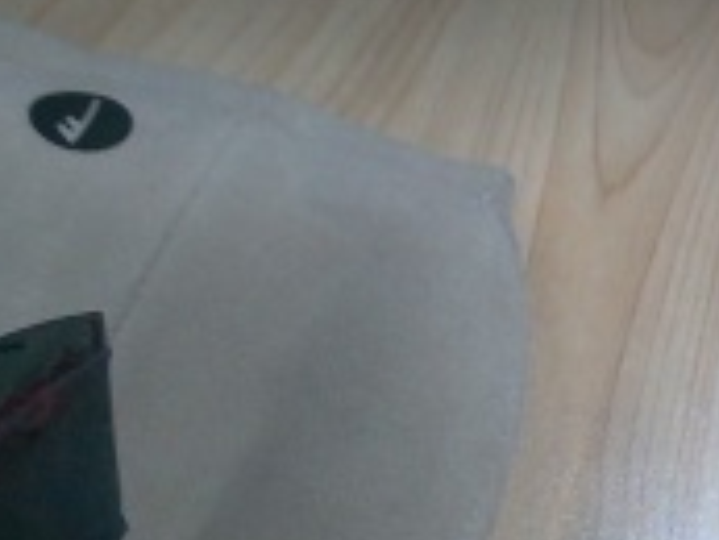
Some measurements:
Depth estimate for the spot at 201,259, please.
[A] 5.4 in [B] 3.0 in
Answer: [A]
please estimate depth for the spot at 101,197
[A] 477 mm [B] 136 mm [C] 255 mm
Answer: [B]
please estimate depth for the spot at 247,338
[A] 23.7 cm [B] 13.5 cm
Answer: [B]
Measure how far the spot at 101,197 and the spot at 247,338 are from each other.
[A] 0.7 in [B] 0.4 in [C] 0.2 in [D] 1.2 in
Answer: [D]
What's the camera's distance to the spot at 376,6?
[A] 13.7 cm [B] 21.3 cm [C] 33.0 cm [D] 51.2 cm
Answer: [B]
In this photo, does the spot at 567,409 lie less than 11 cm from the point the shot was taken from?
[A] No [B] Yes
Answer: [A]
